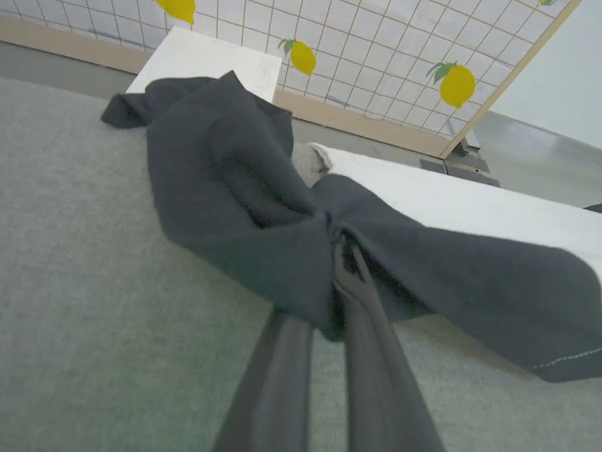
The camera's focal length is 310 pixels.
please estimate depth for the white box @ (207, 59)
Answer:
21.7 inches.
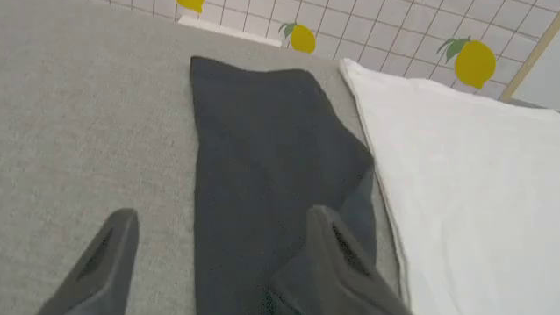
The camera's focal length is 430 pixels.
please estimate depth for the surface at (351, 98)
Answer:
14.5 inches.
